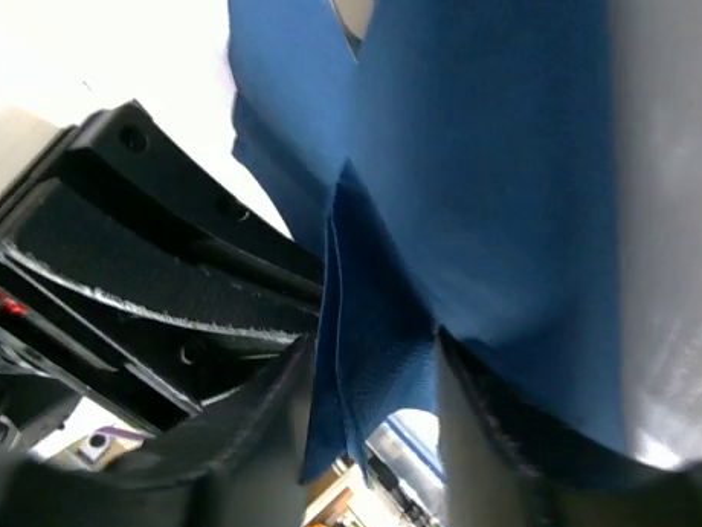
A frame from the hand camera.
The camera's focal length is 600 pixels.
depth to the surface at (305, 355): 0.127m
the surface at (458, 397) ↔ the surface at (467, 280) distance: 0.025m
measured depth of the surface at (579, 45): 0.069m
range to the surface at (467, 280): 0.124m
depth of the surface at (74, 266): 0.152m
the surface at (305, 355) → the surface at (579, 45) length: 0.082m
range to the surface at (330, 347): 0.140m
depth at the surface at (286, 159): 0.184m
